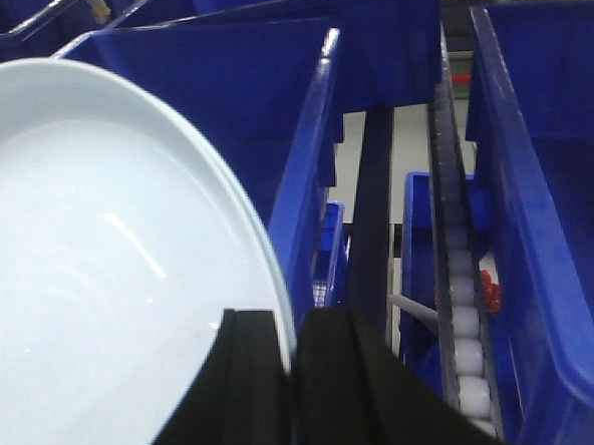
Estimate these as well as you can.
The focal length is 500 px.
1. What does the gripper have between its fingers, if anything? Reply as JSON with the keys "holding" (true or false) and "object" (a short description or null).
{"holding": true, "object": "smooth white round object, like a plate or bowl"}
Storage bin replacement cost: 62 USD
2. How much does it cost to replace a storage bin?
62 USD
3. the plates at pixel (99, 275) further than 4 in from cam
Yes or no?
Yes
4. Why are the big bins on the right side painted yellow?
The bins on the right are blue, not yellow.
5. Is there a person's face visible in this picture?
No, there is no face visible in the picture.
